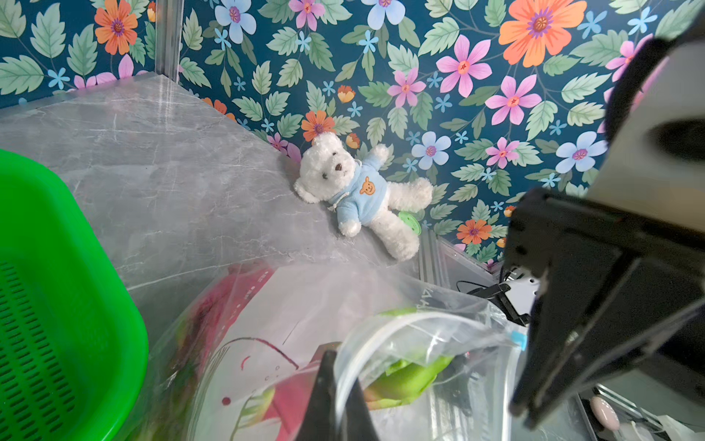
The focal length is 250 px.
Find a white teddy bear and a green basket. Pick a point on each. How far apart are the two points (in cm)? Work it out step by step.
White teddy bear: at (339, 179), depth ≈ 49.8 cm
Green basket: at (72, 325), depth ≈ 22.9 cm
Offset in the image plane ≈ 30.0 cm
Depth offset = 49.8 − 22.9 = 26.9 cm
Straight-line distance = √(offset in the image plane² + depth offset²) = √(30.0² + 26.9²) = 40.3 cm
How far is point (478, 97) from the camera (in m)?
0.518
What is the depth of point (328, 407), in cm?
6.6
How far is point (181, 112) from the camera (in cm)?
50.5
